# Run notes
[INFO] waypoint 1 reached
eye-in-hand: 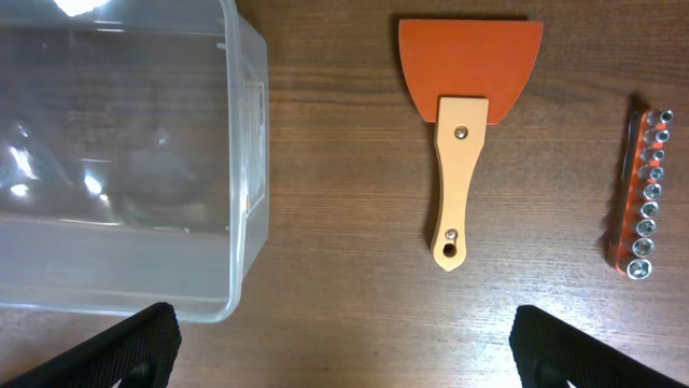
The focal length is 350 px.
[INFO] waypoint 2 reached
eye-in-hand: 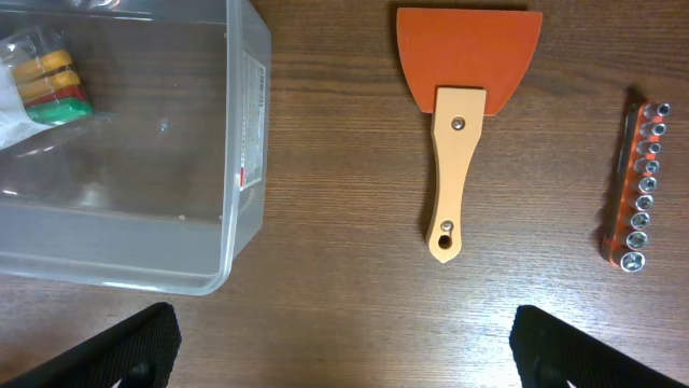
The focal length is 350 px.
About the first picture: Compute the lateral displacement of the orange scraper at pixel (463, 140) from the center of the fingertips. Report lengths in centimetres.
Right: 8.8cm
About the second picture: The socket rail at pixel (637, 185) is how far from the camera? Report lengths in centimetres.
24.7cm
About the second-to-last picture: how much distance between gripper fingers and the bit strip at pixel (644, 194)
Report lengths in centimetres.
26.6cm
